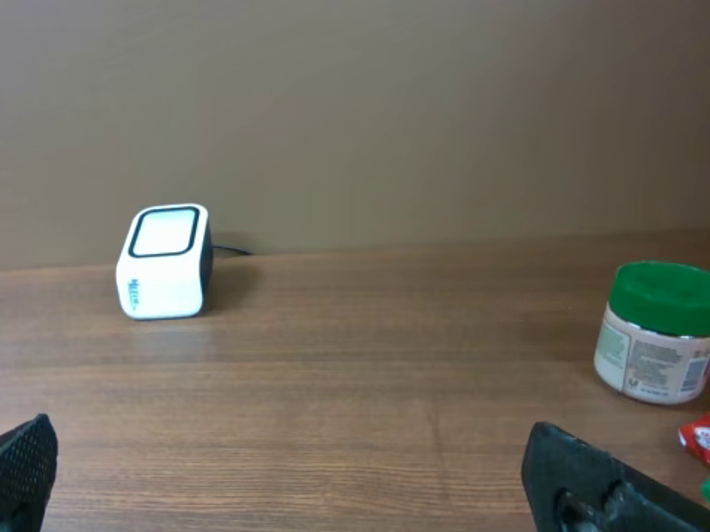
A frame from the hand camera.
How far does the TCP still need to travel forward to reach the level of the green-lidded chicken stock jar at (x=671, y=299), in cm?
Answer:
approx. 21.1 centimetres
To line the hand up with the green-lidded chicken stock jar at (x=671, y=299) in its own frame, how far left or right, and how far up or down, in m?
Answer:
right: 0.252 metres, down: 0.081 metres
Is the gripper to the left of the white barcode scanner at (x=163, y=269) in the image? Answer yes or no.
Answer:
no
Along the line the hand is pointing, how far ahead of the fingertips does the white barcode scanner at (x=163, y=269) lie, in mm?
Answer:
approx. 381 millimetres
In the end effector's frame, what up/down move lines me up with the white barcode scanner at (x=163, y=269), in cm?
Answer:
down: 13.8 centimetres
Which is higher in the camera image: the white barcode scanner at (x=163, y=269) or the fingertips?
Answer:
the white barcode scanner at (x=163, y=269)
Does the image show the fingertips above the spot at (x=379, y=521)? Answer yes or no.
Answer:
yes
